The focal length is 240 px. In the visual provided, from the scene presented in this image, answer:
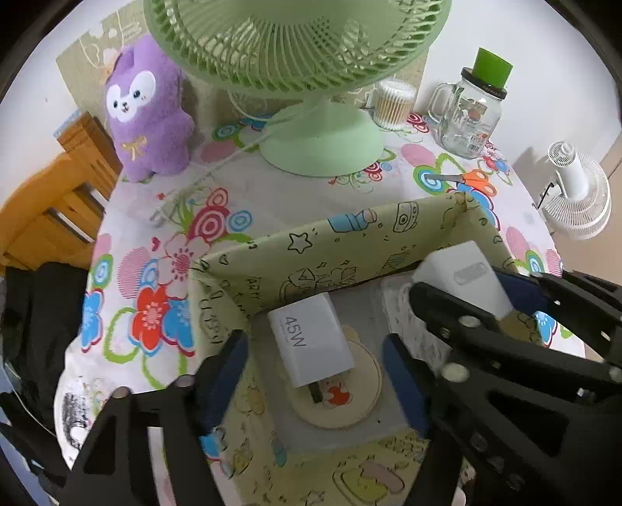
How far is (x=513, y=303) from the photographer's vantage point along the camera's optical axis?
0.092 metres

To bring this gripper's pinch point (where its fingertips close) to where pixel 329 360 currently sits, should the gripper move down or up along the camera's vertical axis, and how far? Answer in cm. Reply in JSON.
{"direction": "down", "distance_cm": 2.2}

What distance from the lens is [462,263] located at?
10.2cm

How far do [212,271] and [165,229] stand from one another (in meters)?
0.177

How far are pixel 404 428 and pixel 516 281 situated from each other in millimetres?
139

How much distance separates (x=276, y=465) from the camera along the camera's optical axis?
11.5 cm

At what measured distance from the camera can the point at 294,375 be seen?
0.469 feet

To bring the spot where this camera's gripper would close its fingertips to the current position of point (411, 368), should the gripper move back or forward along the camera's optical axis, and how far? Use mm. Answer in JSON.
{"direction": "back", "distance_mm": 53}

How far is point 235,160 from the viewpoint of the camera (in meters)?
0.286

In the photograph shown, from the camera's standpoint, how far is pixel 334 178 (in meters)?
0.268

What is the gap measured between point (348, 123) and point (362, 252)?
0.761 ft

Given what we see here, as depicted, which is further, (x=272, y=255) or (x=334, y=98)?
(x=334, y=98)

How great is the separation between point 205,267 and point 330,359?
3.72 inches

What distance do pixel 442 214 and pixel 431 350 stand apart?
0.103 meters

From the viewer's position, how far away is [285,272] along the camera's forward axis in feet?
0.461

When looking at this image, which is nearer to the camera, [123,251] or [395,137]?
[123,251]

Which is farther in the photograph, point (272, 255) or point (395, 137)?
point (395, 137)

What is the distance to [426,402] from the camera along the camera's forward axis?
6.1cm

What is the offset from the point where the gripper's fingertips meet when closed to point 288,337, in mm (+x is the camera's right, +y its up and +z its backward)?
(-17, -9, -24)

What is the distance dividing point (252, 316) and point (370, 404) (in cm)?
11.6

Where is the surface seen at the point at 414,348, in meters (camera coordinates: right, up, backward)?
(0.078, -0.059, -0.164)

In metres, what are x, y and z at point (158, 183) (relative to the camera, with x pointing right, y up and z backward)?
(-0.227, 0.128, -0.278)

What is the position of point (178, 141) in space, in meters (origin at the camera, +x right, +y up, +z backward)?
(-0.182, 0.175, -0.249)

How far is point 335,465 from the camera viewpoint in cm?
11.7

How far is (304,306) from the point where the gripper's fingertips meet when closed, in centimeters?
3.7

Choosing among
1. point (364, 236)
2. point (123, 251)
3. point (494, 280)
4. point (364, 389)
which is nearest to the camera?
point (494, 280)

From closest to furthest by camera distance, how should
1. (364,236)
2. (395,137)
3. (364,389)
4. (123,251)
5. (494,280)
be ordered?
(494,280) < (364,236) < (364,389) < (123,251) < (395,137)
